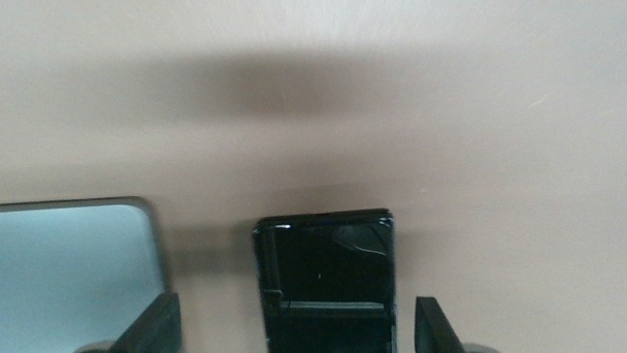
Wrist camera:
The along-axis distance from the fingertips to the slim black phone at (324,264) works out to 0.041 m.
